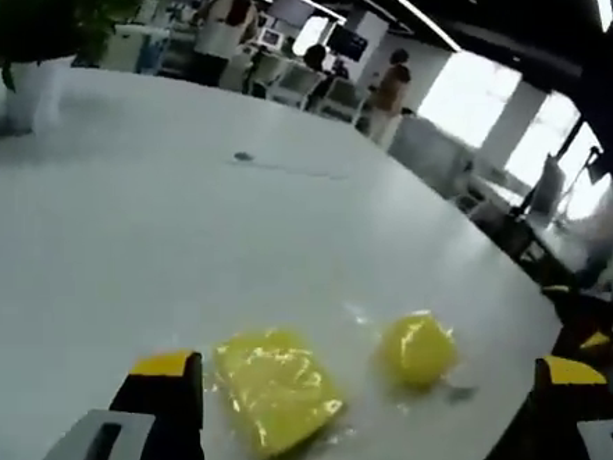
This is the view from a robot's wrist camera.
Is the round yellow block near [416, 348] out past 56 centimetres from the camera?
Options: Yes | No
No
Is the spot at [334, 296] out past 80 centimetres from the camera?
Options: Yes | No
No
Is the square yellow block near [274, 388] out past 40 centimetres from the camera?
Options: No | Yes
No
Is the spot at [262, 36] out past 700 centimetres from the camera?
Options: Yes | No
No
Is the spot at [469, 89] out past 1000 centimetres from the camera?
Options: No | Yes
No
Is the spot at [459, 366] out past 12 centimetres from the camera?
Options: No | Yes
Yes
